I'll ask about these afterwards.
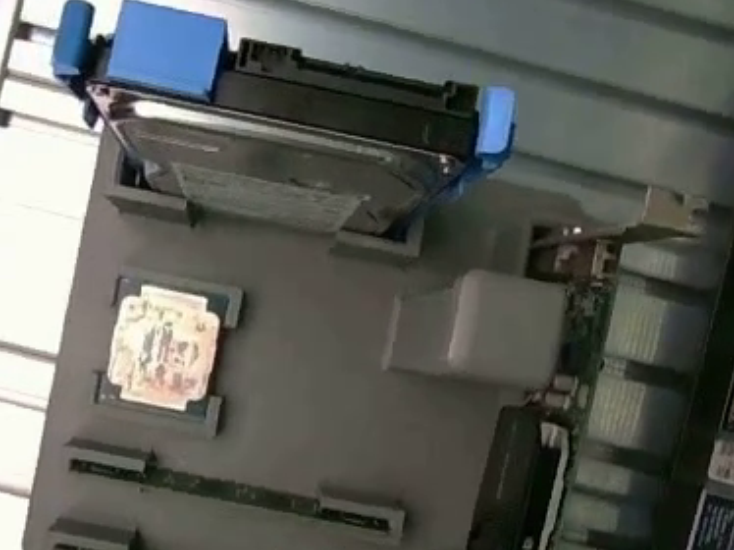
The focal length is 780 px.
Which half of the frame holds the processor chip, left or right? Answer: left
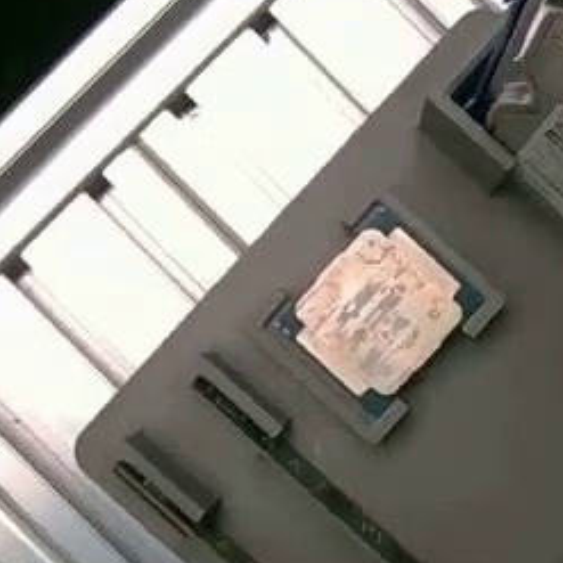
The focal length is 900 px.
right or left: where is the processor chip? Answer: right
